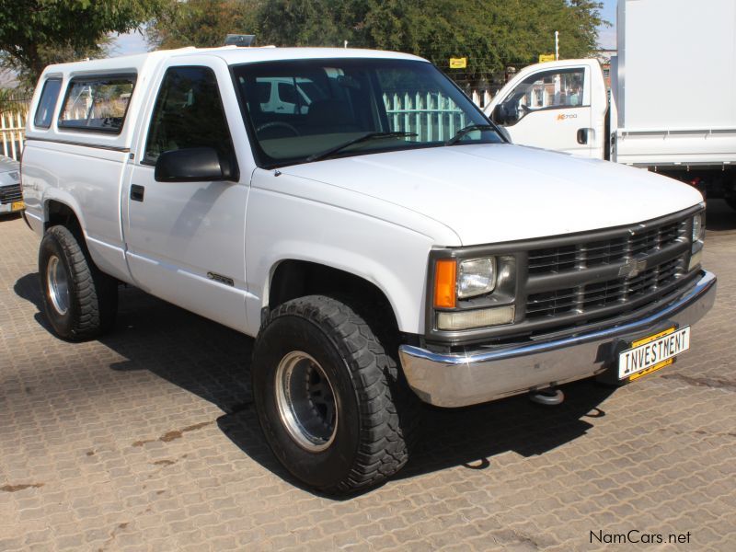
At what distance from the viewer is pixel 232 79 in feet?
13.8

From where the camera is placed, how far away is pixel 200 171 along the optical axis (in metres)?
3.93

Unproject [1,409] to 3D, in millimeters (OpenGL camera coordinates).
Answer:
(-2180, -796, -4867)

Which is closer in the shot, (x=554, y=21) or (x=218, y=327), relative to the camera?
(x=218, y=327)

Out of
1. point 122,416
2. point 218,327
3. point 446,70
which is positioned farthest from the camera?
point 446,70

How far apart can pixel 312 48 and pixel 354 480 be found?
2.60 meters

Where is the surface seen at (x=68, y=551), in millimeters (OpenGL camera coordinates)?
(-1214, -1117, -3318)

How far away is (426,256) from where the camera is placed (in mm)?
3109

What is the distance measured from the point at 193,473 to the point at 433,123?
2.29m

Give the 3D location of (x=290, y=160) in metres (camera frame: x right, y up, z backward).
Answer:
(-0.38, 0.56, -3.98)

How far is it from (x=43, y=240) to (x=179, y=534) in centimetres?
354

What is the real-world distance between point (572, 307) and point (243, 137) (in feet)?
5.88

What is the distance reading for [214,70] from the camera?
4.32m

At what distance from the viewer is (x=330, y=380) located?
3436mm

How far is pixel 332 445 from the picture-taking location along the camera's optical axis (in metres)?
3.51

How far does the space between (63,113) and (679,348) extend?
15.2ft

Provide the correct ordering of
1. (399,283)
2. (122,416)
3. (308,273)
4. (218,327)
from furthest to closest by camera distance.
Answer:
1. (218,327)
2. (122,416)
3. (308,273)
4. (399,283)

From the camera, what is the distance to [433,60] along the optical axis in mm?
35469

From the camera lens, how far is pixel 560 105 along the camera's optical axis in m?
10.1

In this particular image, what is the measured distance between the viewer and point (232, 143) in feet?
13.5

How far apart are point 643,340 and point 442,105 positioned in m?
2.09

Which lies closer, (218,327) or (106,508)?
(106,508)

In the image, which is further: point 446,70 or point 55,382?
point 446,70
